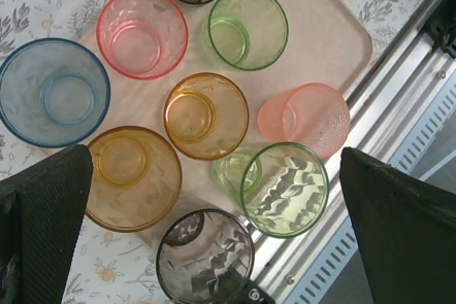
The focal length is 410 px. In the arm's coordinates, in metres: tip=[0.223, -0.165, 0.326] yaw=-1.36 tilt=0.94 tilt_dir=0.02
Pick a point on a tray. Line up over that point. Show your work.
Tray: at (318, 31)
Going straight down, the gripper lands at: (160, 138)
Error right in the picture ≈ 0.215 m
Error up in the picture ≈ 0.129 m
Picture right, in the arm's axes = (cos(yaw), sin(yaw)) = (cos(-1.36), sin(-1.36)) = (0.209, -0.978)
Picture up, in the arm's axes = (-sin(yaw), cos(yaw)) = (0.978, 0.209)
Move = error right × picture right + error up × picture up = 0.215 × (0.209, -0.978) + 0.129 × (0.978, 0.209) = (0.171, -0.183) m
Target = tip + move = (0.223, -0.165) + (0.171, -0.183) = (0.394, -0.348) m
Distance to move = √(0.171² + (-0.183)²) = 0.250 m
Already lined up (within 0.02 m)? 0.250 ≥ 0.02, so no
